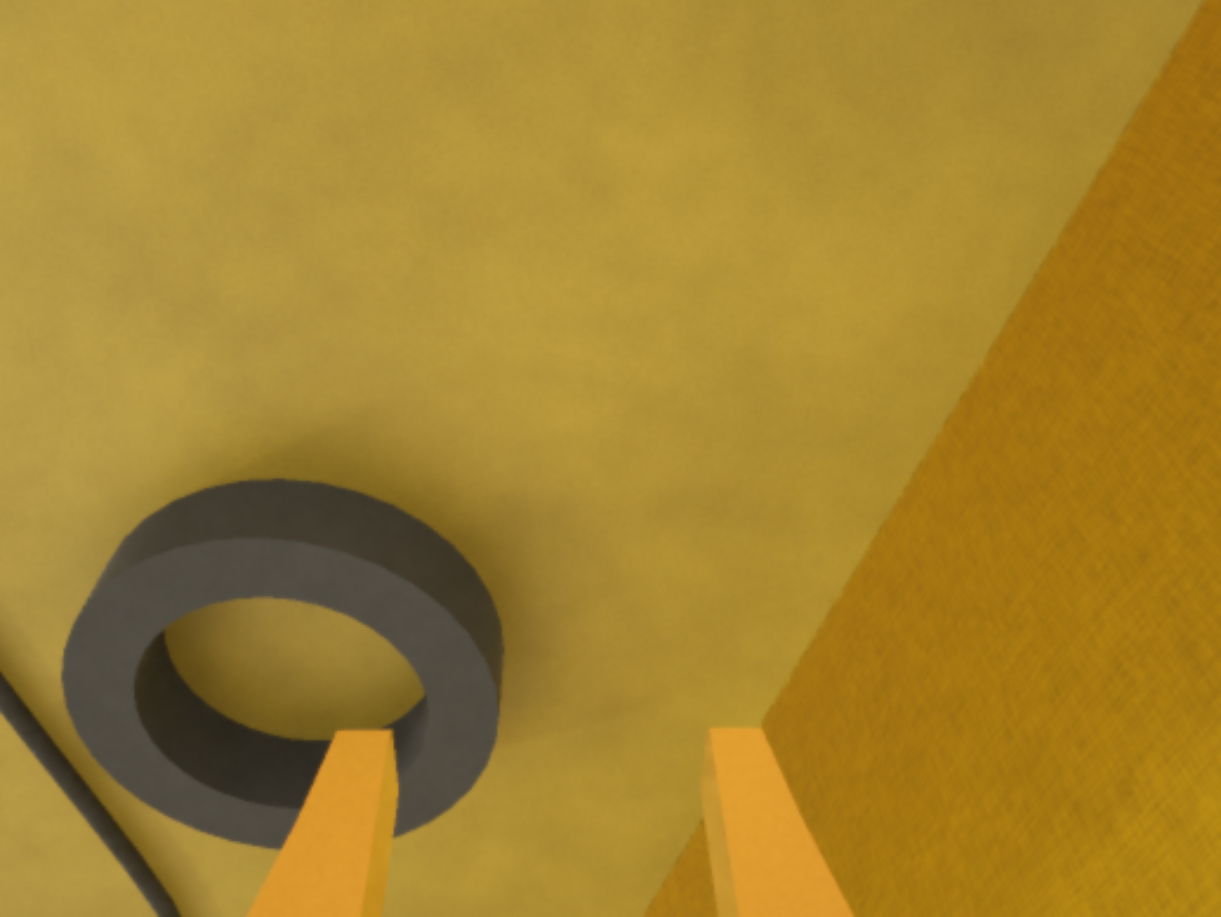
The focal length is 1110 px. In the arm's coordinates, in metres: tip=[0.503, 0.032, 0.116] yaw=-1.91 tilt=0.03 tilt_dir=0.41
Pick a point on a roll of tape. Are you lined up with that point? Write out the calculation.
Roll of tape: pixel (307, 562)
Going straight down, the gripper lands at: (561, 273)
Offset right in the image ≈ -0.060 m
Offset up in the image ≈ -0.065 m
Image right, in the arm's axes = (cos(yaw), sin(yaw)) = (cos(-1.91), sin(-1.91)) = (-0.333, -0.943)
Image up, in the arm's axes = (-sin(yaw), cos(yaw)) = (0.943, -0.333)
Move = offset right × image right + offset up × image up = -0.060 × (-0.333, -0.943) + (-0.065) × (0.943, -0.333) = (-0.041, 0.078) m
Target = tip + move = (0.503, 0.032) + (-0.041, 0.078) = (0.462, 0.110) m
Length of the move = √((-0.041)² + 0.078²) = 0.088 m
Lined up (within 0.02 m)? 0.088 ≥ 0.02, so no
